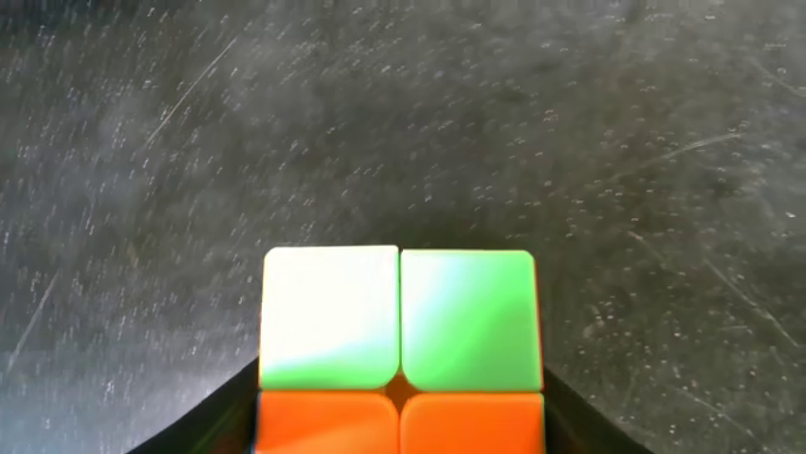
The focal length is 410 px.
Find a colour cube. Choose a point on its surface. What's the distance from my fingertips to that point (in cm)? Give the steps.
Where the fingertips would meet: pixel (402, 357), depth ≈ 9.9 cm
Colour cube: pixel (401, 367), depth ≈ 7.9 cm
Ahead = object depth - fingertip depth = 7.9 - 9.9 = -2.0 cm
Right of the fingertips ≈ 0.0 cm
Down from the fingertips ≈ -0.4 cm
Total distance = √(ahead² + right² + down²) = √((-2.0)² + 0.0² + (-0.4)²) = 2.0 cm
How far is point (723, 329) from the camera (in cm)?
12.7
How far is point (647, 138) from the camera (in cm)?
13.7
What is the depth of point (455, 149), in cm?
13.7
